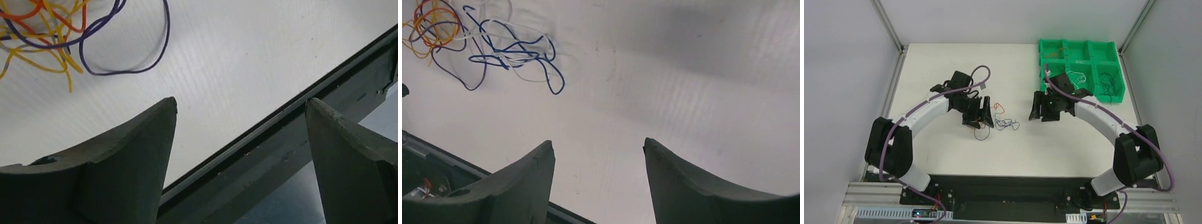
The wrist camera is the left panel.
**Question:** Advance the TCP 5 in along its approach direction: would it remain short of the black base rail located at [363, 80]?
**Answer:** Yes.

**Question:** Which way must you shift to be aligned with the black base rail located at [363, 80]: left or right?
**Answer:** Right.

